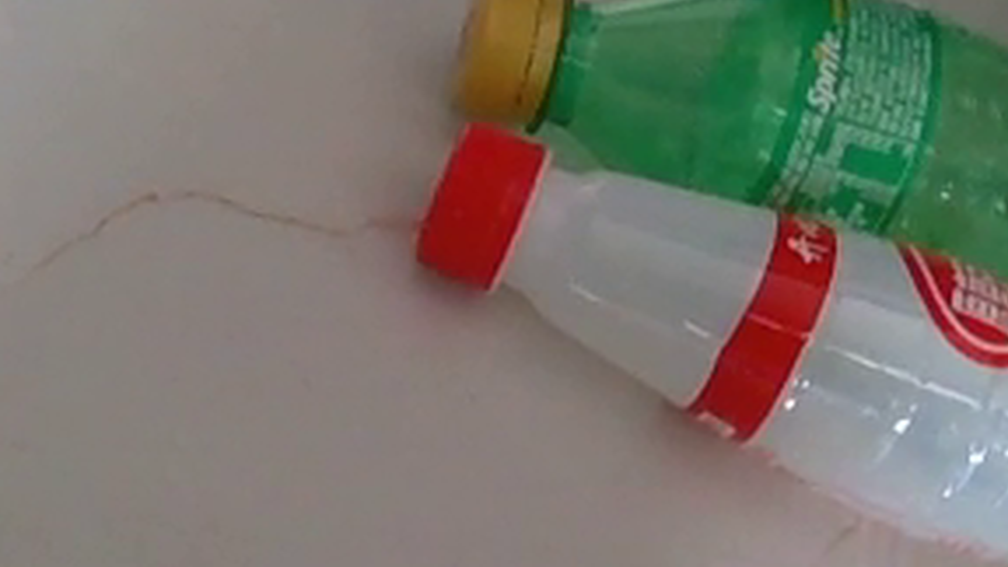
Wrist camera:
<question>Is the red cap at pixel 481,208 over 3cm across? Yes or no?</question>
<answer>No</answer>
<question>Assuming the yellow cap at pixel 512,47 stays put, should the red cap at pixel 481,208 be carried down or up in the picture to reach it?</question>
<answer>Up</answer>
